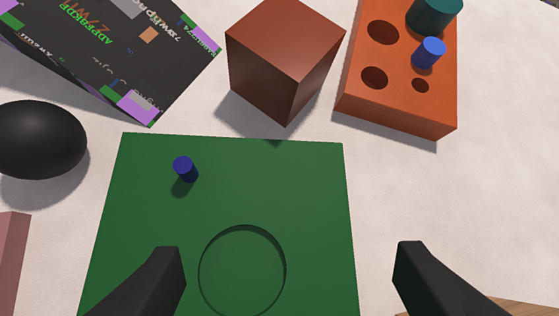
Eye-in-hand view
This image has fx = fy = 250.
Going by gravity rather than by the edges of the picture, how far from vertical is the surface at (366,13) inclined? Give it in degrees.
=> About 90 degrees
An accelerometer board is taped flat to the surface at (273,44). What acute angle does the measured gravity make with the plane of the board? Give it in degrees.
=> About 90 degrees
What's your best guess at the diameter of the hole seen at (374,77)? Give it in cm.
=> About 2 cm
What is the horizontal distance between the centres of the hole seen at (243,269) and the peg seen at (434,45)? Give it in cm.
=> About 18 cm
